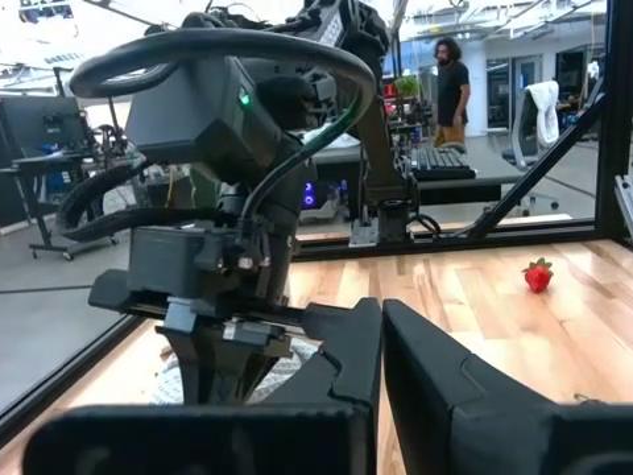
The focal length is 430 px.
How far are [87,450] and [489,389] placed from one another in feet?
0.17

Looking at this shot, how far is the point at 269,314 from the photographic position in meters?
0.26

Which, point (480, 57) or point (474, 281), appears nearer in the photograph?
point (474, 281)

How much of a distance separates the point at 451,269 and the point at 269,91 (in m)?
0.46

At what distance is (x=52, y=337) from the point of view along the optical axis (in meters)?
2.24

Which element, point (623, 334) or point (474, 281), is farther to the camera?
point (474, 281)

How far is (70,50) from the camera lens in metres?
4.30

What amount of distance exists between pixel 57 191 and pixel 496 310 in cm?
400.3

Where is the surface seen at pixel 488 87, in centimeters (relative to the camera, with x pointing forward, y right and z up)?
(395.9, 163.7, 142.0)

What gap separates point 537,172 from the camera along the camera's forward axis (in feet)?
2.25

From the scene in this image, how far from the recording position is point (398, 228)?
2.431 feet

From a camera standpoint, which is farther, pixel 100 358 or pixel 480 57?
pixel 480 57

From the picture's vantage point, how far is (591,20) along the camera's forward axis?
372.2 centimetres

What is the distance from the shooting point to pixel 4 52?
4122 millimetres

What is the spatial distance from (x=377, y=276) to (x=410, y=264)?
0.07 meters

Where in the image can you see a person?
(451, 86)

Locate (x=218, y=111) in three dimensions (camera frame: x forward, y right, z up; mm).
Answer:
(209, -47, 61)

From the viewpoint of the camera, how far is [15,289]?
2962mm
